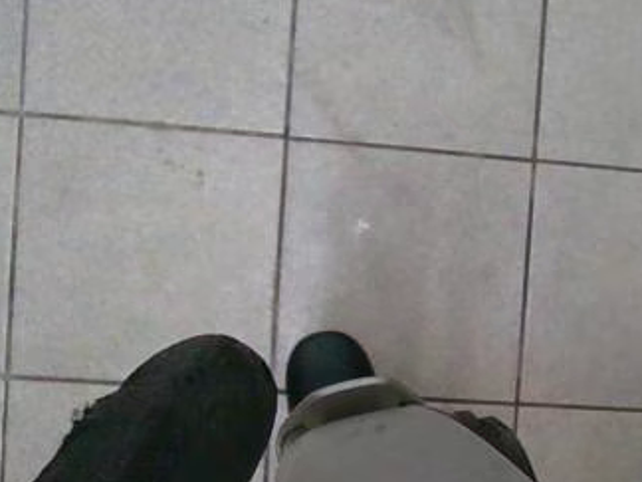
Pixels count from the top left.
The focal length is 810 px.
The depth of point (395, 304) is sixty-two centimetres.
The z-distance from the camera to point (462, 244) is sixty-one centimetres.
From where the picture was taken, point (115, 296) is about sixty-two centimetres away.
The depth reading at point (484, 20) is sixty-two centimetres.
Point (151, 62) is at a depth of sixty-two centimetres.
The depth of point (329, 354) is fifty-nine centimetres.
